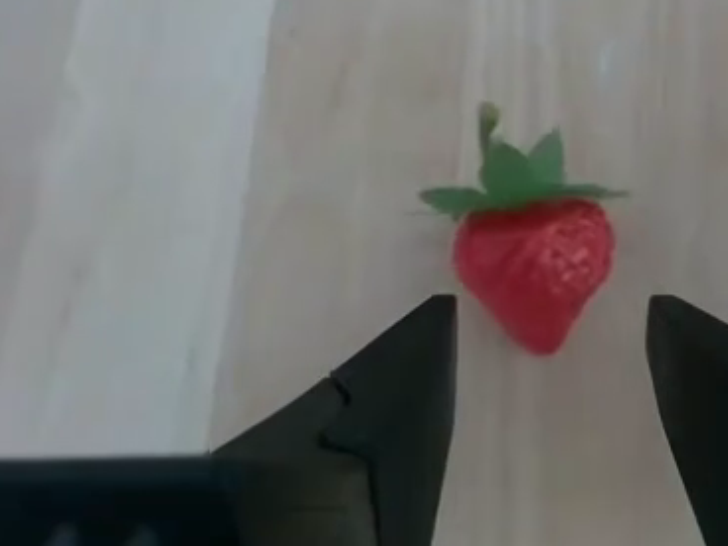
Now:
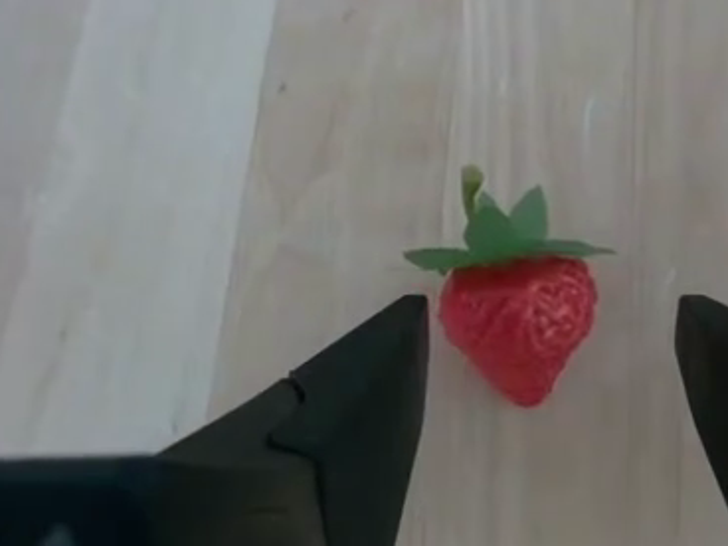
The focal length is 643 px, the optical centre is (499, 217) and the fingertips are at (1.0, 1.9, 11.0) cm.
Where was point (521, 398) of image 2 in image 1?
[536, 346]
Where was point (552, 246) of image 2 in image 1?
[569, 189]
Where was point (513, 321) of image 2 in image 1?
[529, 265]
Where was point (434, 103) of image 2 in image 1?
[449, 46]
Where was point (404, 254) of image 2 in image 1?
[419, 194]
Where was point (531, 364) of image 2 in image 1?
[547, 310]
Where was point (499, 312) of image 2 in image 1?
[516, 256]
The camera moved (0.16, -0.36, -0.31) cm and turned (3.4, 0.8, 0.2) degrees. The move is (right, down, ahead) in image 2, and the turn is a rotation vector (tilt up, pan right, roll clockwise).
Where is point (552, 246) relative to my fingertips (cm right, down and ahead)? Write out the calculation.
Match in image 1: (569, 189)
Lens distortion: small
Without the rotation = (569, 189) rotated by (-3.4, -0.8, -0.2) degrees = (560, 227)
Parallax in y = 227 - 246 = -19 px
Pixels from centre = 227 - 217 = 10 px
Depth = (focal length * move down - pixels from centre * move ahead) / parallax = (643 * (-0.36) - 10 * (-0.31)) / (-19) = (-231.48 - (-3.1)) / (-19) = -228.38 / (-19) = 12.0 cm
Right of the camera = (x - centre x) * depth / focal length = (552 - 499) * 12.0 / 643 = 1.0 cm
Down from the camera = (y - centre y) * depth / focal length = (246 - 217) * 12.0 / 643 = 0.5 cm
Offset = (right, down, depth) - fingertips = (1.0, 0.5, 12.0) - (1.0, 1.9, 11.0) = (0.0, -1.4, 1.0) cm
If I closed now, would that point be between the fingertips? maybe
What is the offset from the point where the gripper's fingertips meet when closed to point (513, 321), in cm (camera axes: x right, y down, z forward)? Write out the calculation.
Match in image 1: (529, 265)
Lens distortion: small
Without the rotation = (529, 265) rotated by (-3.4, -0.8, -0.2) degrees = (520, 303)
Parallax in y = 303 - 321 = -18 px
Pixels from centre = 303 - 217 = 86 px
Depth = (focal length * move down - pixels from centre * move ahead) / parallax = (643 * (-0.36) - 86 * (-0.31)) / (-18) = (-231.48 - (-26.66)) / (-18) = -204.82 / (-18) = 11.4 cm
Right of the camera = (x - centre x) * depth / focal length = (513 - 499) * 11.4 / 643 = 0.2 cm
Down from the camera = (y - centre y) * depth / focal length = (321 - 217) * 11.4 / 643 = 1.8 cm
Offset = (right, down, depth) - fingertips = (0.2, 1.8, 11.4) - (1.0, 1.9, 11.0) = (-0.8, -0.1, 0.4) cm
If I closed now, would that point be between the fingertips? yes
